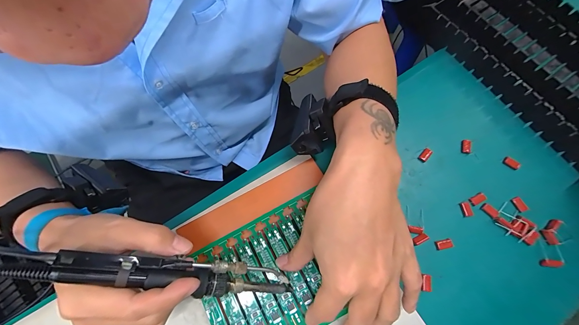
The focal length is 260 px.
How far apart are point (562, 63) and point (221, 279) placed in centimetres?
46.6

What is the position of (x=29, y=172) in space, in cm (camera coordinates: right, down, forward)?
(-30.5, 1.2, 30.5)

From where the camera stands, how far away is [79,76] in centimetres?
23.2

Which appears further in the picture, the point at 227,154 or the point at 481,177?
the point at 227,154

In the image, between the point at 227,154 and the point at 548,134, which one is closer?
the point at 548,134

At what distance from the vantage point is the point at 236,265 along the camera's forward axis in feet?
0.736

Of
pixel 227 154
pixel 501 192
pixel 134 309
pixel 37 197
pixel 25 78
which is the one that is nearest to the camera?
pixel 134 309

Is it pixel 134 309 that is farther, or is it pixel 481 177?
pixel 481 177

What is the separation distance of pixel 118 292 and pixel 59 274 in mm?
39

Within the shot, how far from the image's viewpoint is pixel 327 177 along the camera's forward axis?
0.674 feet

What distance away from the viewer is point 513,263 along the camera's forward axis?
267 mm

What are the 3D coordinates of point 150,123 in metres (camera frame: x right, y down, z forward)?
(-0.178, -0.050, 0.333)

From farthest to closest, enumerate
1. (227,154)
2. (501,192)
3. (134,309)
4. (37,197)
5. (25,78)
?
(227,154) > (501,192) > (37,197) > (25,78) > (134,309)

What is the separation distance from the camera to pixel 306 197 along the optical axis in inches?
11.26

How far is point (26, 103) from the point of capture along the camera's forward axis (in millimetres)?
241

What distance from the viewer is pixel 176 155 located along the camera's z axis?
0.405 metres

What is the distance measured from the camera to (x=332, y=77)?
1.004ft

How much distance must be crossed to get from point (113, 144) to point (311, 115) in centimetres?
26.1

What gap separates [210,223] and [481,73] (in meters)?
0.378

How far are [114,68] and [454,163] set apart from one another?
371mm

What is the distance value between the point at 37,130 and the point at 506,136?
523mm

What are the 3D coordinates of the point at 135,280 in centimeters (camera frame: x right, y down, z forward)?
(-11.6, 8.9, 19.6)

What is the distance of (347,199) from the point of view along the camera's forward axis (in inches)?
7.37
